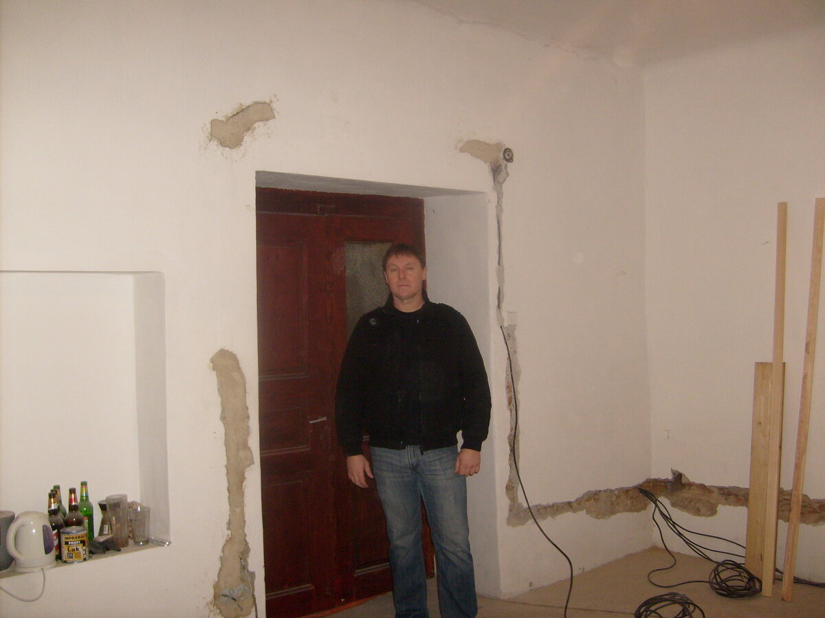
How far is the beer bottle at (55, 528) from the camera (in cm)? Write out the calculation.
Opposite edges: (48, 493), (60, 557)
True size ≈ 25.6 cm
Apparent size = √((60 − 48)² + (557 − 493)²) = 65 px
Focal length ≈ 830 px
Depth = focal length × true size / apparent size = 830 × 25.6 / 65 = 326.9 cm
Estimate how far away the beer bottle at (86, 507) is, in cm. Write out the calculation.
Opposite edges: (80, 482), (94, 538)
True size ≈ 24.0 cm
Apparent size = √((94 − 80)² + (538 − 482)²) = 58 px
Depth = focal length × true size / apparent size = 830 × 24.0 / 58 = 343.4 cm
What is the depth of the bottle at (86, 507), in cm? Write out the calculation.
Opposite edges: (80, 483), (93, 538)
True size ≈ 23.9 cm
Apparent size = √((93 − 80)² + (538 − 483)²) = 57 px
Depth = focal length × true size / apparent size = 830 × 23.9 / 57 = 348.0 cm
